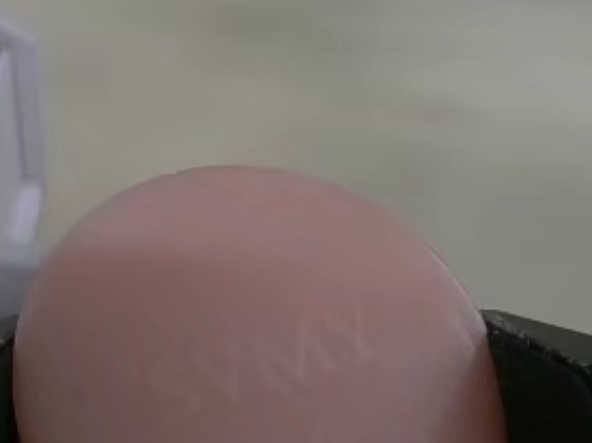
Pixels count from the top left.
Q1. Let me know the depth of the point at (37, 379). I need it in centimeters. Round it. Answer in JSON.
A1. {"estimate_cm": 8}

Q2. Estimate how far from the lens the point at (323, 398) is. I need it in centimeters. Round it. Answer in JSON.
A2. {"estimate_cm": 9}

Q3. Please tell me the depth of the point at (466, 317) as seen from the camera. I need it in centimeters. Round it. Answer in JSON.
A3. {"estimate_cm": 10}

